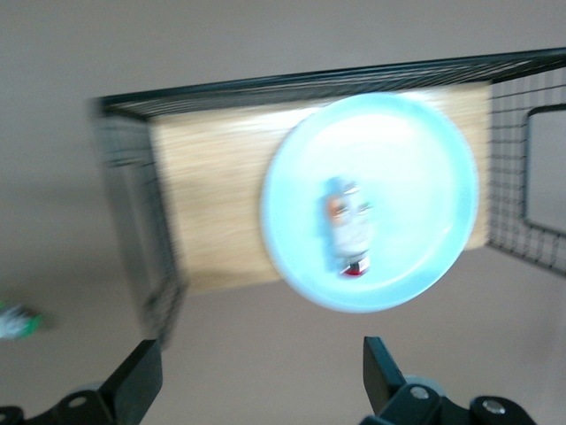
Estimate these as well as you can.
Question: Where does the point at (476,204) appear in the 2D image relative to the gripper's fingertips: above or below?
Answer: In the 2D image, the point at (476,204) is above the gripper's fingertips.

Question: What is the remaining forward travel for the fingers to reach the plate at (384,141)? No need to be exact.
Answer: The remaining forward travel before the fingers are even with the plate at (384,141) is 13 centimetres.

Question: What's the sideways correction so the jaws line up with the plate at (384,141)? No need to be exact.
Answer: The off-center distance of the plate at (384,141) from the gripper centerline is 9 centimetres right.

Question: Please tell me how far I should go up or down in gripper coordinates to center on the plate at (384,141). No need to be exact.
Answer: The up/down offset of the plate at (384,141) from the tool axis, in the gripper frame, is 11 centimetres up.

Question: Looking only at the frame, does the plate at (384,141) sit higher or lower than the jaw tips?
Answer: The plate at (384,141) is higher in the frame.

